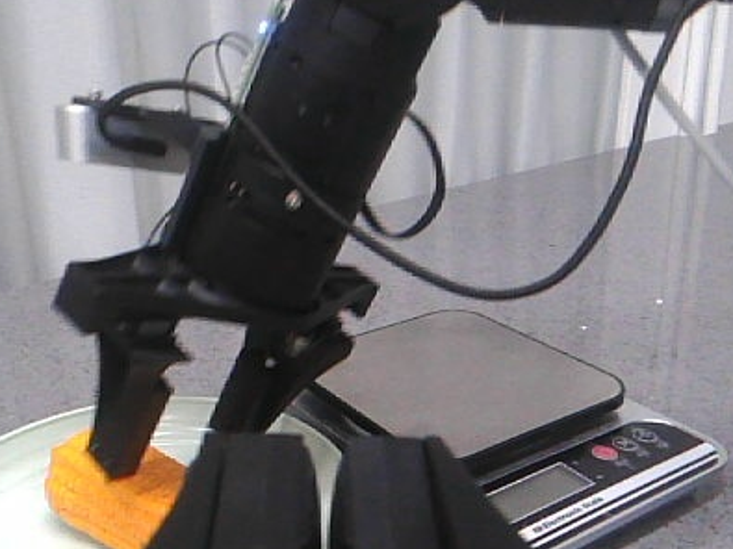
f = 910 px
The distance from the camera to pixel (438, 219) minus the distance to pixel (84, 499) comes out to 51.0 cm.
Along the camera's viewing axis, pixel (694, 260) is 77.1 cm out.
The distance from the camera to pixel (177, 523) comes out to 9.2 cm.
Comparing pixel (628, 104) with pixel (270, 418), the nearer to the camera is pixel (270, 418).
